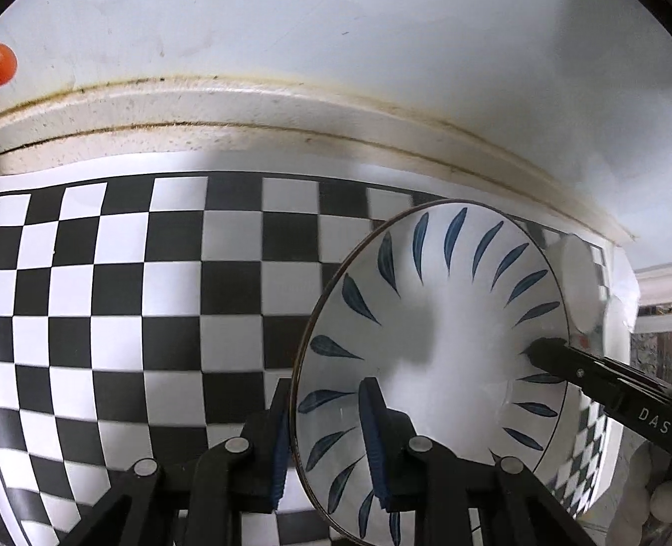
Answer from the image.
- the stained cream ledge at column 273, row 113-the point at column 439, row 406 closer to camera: The point at column 439, row 406
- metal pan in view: No
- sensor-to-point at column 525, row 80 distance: 7.1 inches
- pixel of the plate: column 432, row 327
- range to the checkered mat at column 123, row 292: 7.0 inches
